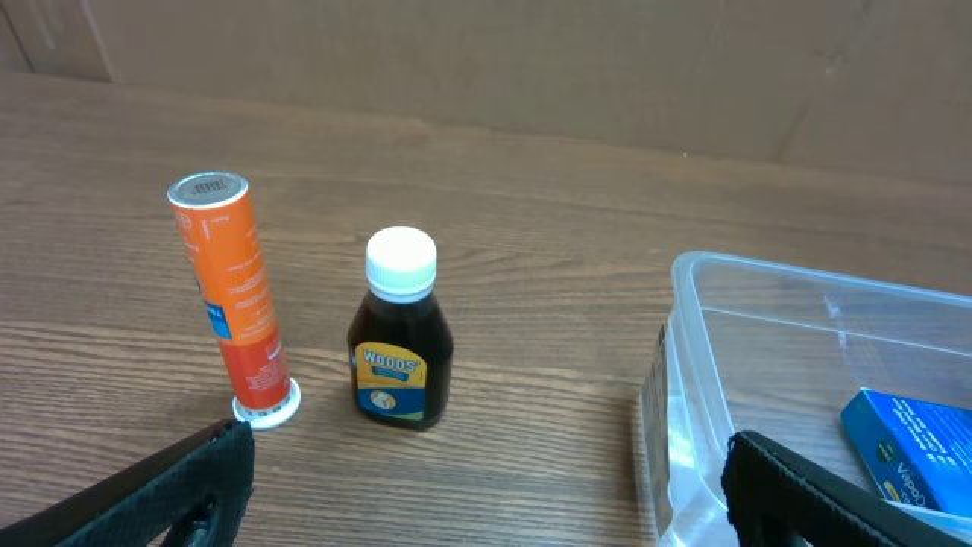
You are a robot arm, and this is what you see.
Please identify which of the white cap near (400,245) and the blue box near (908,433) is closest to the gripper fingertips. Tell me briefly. I'd say the white cap.
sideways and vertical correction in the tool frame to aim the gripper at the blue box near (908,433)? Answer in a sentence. Move the gripper 22.4 cm to the right and 11.7 cm down.
